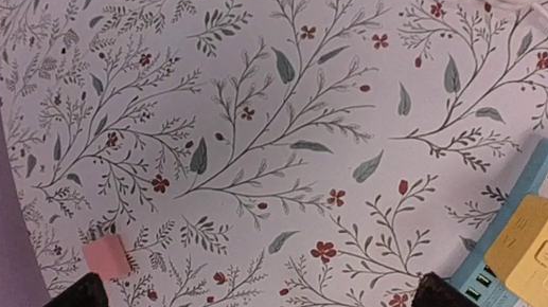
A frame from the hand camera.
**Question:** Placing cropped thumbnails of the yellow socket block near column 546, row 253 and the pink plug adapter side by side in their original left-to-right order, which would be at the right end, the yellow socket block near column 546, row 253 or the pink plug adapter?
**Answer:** The yellow socket block.

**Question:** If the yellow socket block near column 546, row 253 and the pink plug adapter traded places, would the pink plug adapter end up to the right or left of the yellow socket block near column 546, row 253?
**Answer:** Right.

